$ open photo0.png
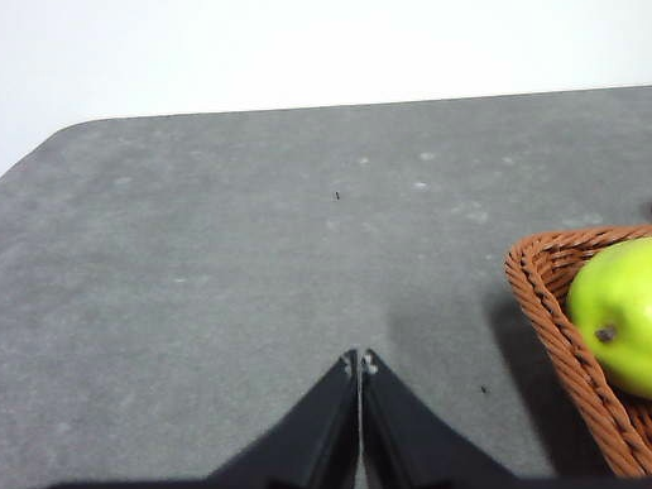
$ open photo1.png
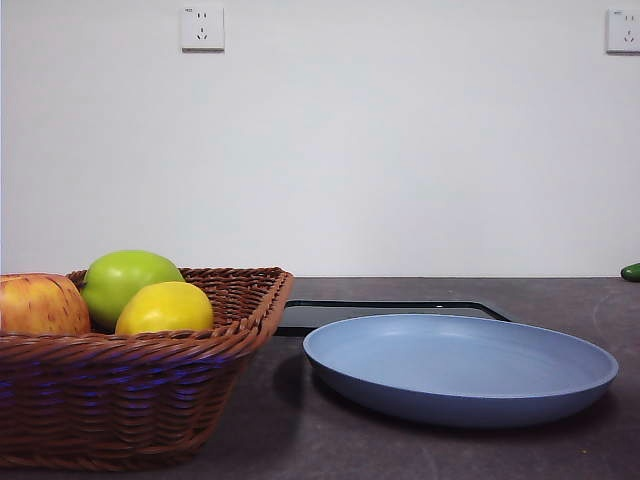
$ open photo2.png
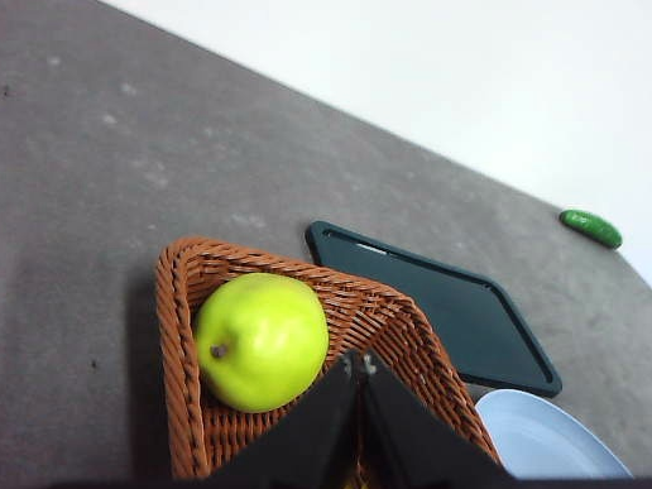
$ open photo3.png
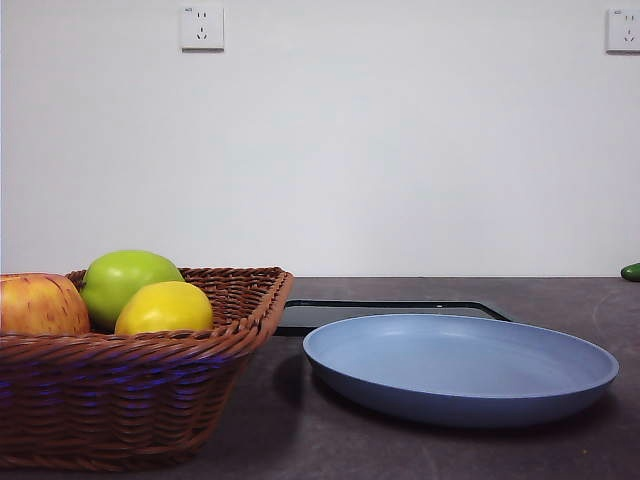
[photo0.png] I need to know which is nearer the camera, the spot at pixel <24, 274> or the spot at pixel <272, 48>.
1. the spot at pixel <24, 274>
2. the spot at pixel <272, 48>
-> 1
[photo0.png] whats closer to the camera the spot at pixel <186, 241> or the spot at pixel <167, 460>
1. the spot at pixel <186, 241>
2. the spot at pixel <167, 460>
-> 2
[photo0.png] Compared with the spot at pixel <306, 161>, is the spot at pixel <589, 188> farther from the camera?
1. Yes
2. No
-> 2
